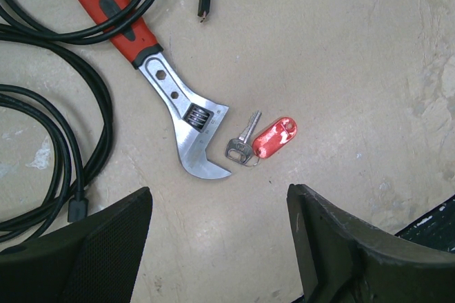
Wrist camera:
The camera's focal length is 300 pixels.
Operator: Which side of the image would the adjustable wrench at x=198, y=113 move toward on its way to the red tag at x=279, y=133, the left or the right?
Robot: right
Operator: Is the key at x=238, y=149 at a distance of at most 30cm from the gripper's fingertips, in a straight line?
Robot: yep
